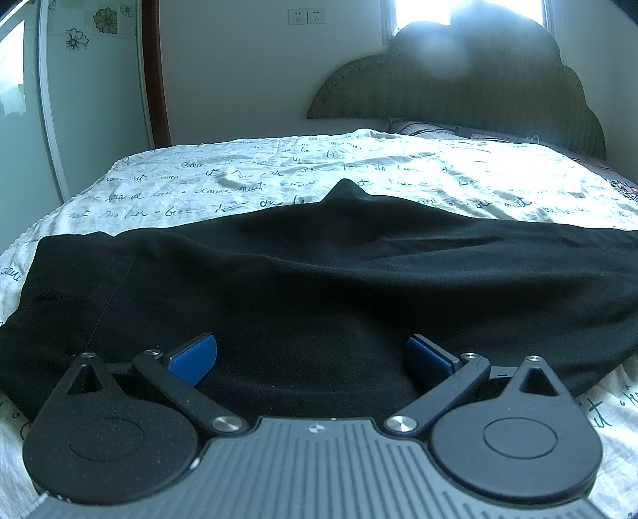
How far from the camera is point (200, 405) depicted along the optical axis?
7.0 centimetres

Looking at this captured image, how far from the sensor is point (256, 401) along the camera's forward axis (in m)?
0.119

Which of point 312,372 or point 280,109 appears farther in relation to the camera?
point 280,109

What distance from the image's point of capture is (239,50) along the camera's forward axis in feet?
3.894

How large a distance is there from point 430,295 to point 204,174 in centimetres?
35.1

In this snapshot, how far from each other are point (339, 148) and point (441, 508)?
488mm

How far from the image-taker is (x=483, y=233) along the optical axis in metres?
0.215

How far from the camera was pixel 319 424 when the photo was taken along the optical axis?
6.3 cm

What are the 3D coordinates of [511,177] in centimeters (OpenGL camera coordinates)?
(31.7, 14.6, -36.9)

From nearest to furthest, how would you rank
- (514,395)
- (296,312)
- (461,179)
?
(514,395) < (296,312) < (461,179)

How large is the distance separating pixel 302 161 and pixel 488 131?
1.343 metres

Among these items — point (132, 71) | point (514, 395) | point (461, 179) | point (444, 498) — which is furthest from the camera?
point (132, 71)

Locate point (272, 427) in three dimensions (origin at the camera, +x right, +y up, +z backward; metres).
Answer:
(-0.008, -0.036, -0.061)

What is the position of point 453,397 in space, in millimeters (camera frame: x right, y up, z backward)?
(42, -36, -73)

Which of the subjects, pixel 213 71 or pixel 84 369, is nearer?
pixel 84 369

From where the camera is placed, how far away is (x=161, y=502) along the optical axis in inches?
1.42

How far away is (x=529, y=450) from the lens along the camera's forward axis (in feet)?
0.143

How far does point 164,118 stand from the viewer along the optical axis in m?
1.409

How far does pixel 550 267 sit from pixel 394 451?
0.698 feet

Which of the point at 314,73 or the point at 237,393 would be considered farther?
the point at 314,73

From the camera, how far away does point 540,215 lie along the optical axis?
0.253m

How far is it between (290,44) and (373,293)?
1.515 meters

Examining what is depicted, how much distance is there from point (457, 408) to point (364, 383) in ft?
0.208
